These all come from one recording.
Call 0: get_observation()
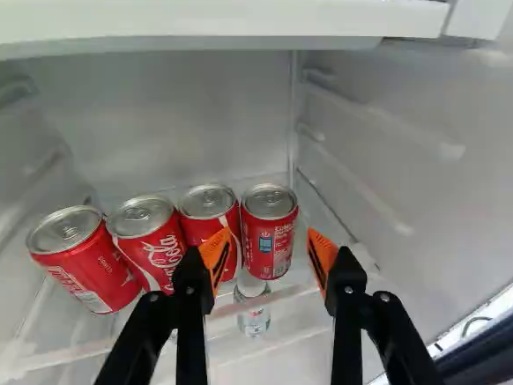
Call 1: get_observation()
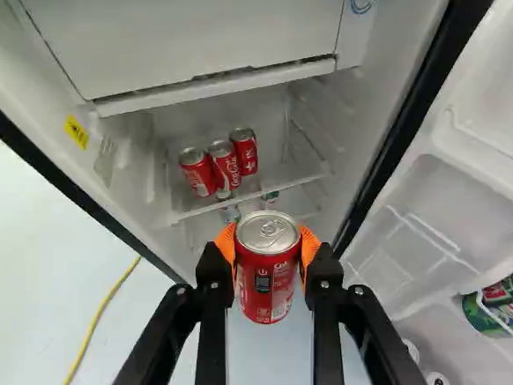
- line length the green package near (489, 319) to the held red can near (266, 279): 31.4 centimetres
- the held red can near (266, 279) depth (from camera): 14.0 centimetres
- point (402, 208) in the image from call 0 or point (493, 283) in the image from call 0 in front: point (493, 283) in the image from call 0
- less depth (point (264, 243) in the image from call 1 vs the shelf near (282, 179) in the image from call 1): point (264, 243) in the image from call 1
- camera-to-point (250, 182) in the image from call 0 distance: 44.6 centimetres
